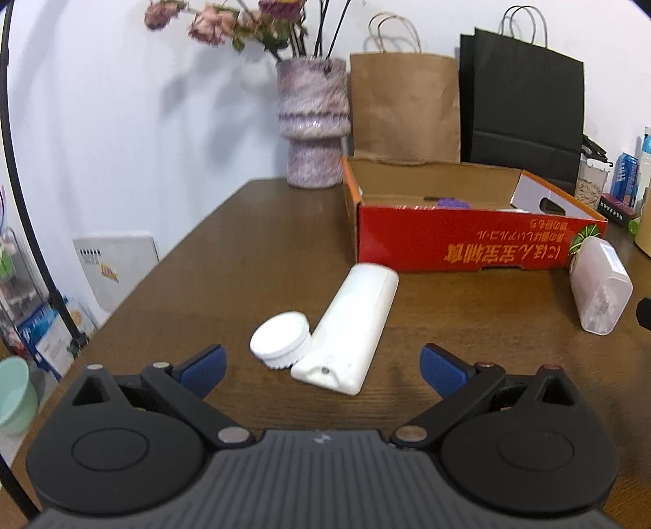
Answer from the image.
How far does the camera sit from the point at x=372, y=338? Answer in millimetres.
The depth is 206 millimetres.
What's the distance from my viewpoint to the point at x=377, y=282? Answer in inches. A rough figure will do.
I'd say 10 inches.
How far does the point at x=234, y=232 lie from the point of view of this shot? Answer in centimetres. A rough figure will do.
About 39 centimetres from the camera.
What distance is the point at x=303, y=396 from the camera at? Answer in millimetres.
Somewhere near 179 millimetres.
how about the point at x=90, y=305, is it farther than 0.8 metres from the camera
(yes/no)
yes
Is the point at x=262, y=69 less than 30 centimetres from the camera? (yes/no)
no
